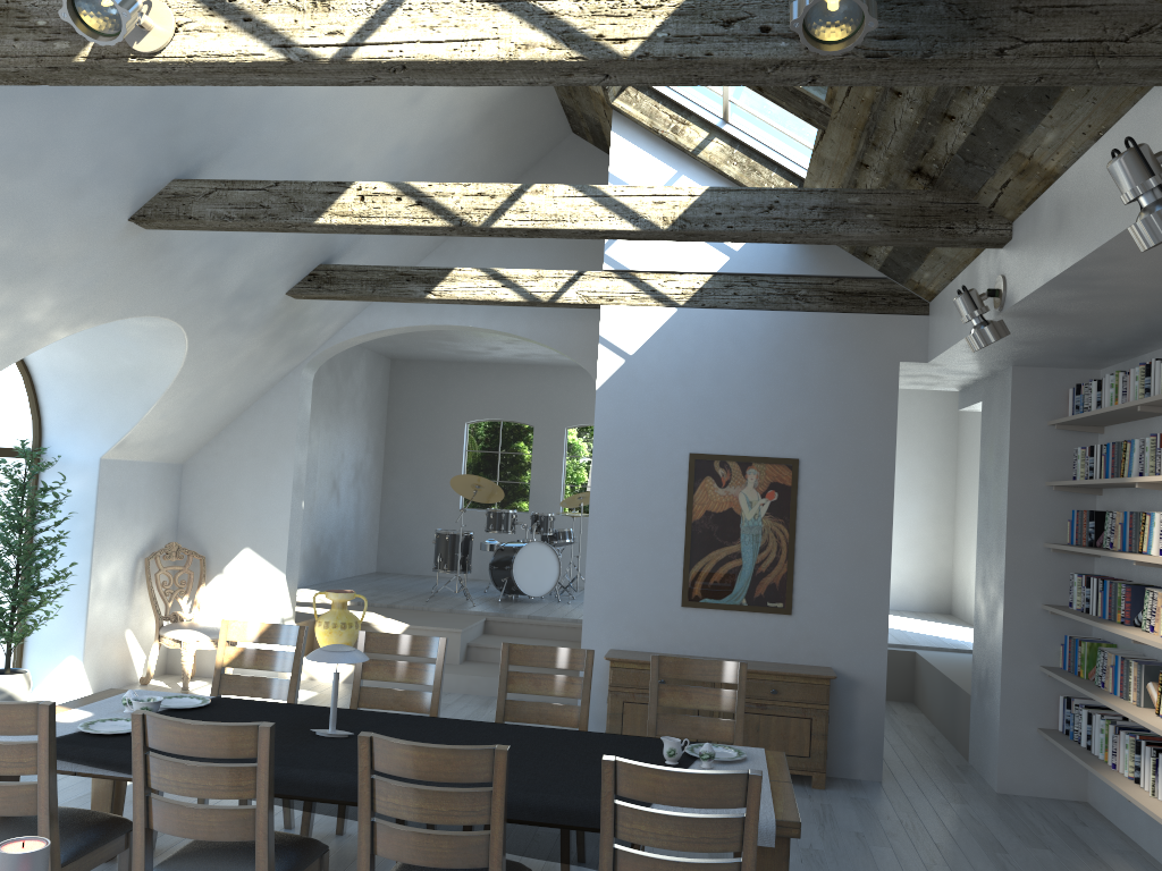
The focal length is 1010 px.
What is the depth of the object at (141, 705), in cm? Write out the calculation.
Edges: (124, 703), (161, 703)
Physical span ~ 15.4 cm
Span in the image = 161 - 124 = 37 px
Distance = focal length * physical span / span in the image = 1010 * 15.4 / 37 = 420.4 cm
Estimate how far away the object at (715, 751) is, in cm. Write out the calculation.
Edges: (686, 752), (745, 752)
Physical span ~ 23.7 cm
Span in the image = 745 - 686 = 59 px
Distance = focal length * physical span / span in the image = 1010 * 23.7 / 59 = 405.7 cm
